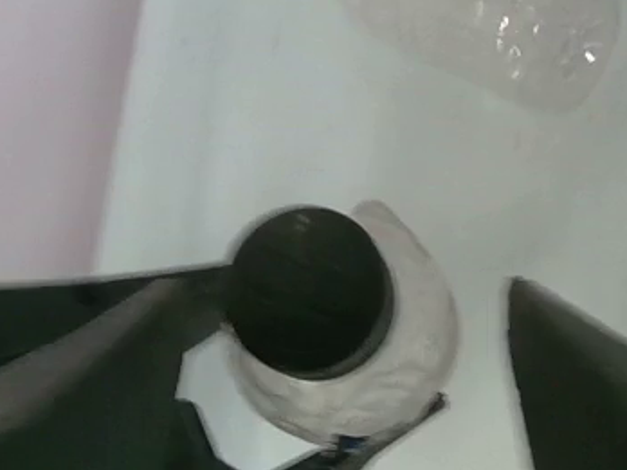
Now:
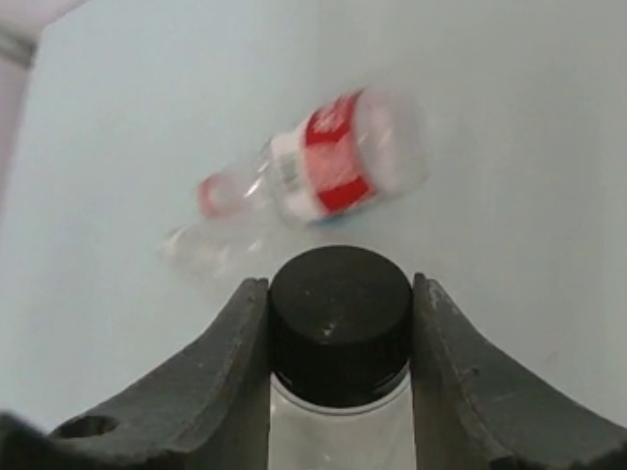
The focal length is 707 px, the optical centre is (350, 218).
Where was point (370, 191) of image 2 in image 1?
out of view
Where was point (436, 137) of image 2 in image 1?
out of view
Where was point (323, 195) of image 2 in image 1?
out of view
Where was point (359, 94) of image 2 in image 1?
out of view
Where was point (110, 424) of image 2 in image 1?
on the gripper
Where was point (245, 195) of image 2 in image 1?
out of view
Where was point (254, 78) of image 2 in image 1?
out of view
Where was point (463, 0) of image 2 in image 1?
out of view
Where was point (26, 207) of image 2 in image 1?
out of view
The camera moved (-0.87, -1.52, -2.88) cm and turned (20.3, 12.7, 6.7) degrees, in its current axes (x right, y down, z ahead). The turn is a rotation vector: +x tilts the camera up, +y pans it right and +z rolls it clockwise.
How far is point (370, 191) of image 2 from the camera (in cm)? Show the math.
Match in image 1: out of view, so can't triangulate
Depth ≈ 40.9 cm
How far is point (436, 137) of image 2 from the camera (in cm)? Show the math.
Match in image 1: out of view, so can't triangulate
Depth ≈ 43.1 cm
